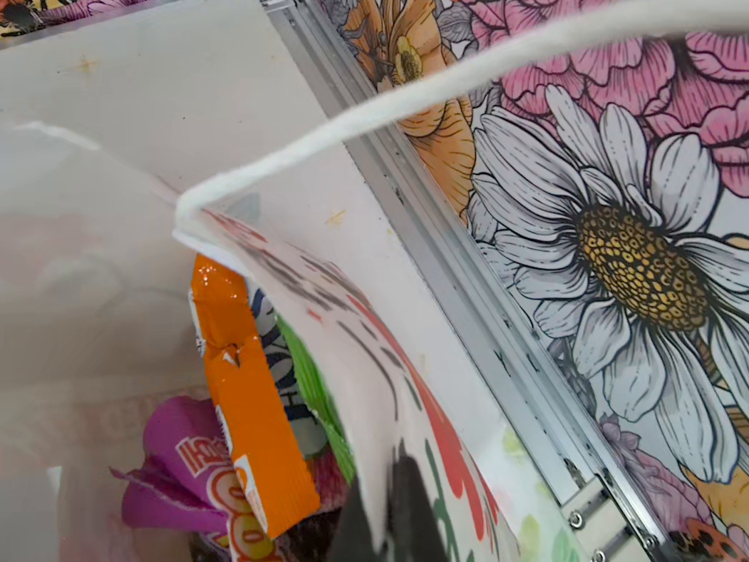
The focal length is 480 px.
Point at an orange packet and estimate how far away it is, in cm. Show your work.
Pixel: (264, 451)
Opposite edges: (214, 404), (274, 383)
Size in pixels = sqrt((274 - 214)^2 + (404 - 383)^2) = 64 px
Real size ≈ 2.6 cm
Depth = focal length * real size / size in pixels = 480 * 2.6 / 64 = 19.5 cm
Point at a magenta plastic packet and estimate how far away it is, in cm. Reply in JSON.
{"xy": [183, 493], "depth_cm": 21.7}
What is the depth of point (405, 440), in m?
0.093
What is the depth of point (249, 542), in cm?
19.7
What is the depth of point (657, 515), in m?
0.427
